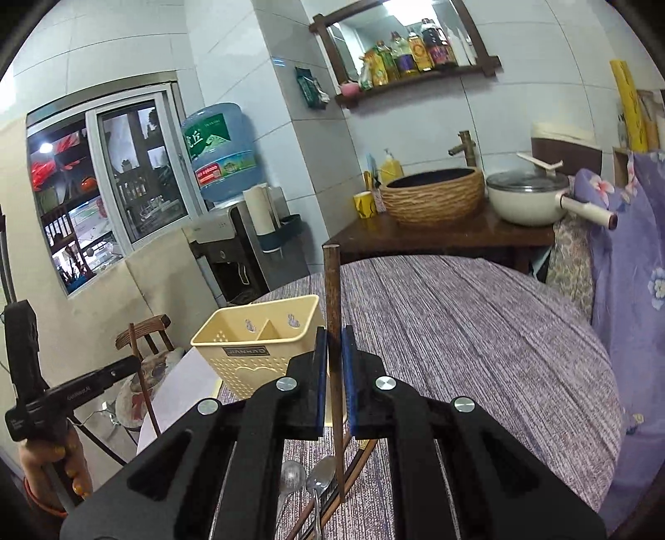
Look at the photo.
[request] Which of these two is further from the camera: the spot at pixel column 151, row 281, the holder @ column 253, row 344?
a. the holder @ column 253, row 344
b. the spot at pixel column 151, row 281
[reply] b.
[request] how far past the spot at pixel column 224, row 116 is the spot at pixel column 370, row 136, depth-wise
a. 8.1in
b. 3.3in
c. 12.6in
d. 5.2in
[reply] c.
[request] The holder @ column 253, row 344 to the spot at pixel column 370, row 136, how far?
a. 70.6in
b. 44.9in
[reply] b.
[request] Which is closer to where the photo was taken from, the spot at pixel column 305, row 338 or the spot at pixel column 522, row 361?
a. the spot at pixel column 305, row 338
b. the spot at pixel column 522, row 361
[reply] a.
[request] Could you estimate how far the spot at pixel column 237, row 222 is from the camera?
a. 20.6in
b. 8.2in
c. 32.7in
d. 13.0in
[reply] c.
[request] How far is the spot at pixel column 162, row 129 from where the picture was taken?
a. 33.3in
b. 62.4in
[reply] a.
[request] How far apart, point to point, are the spot at pixel column 522, row 361 and the spot at pixel column 237, row 222?
a. 34.1in
b. 20.5in
[reply] a.
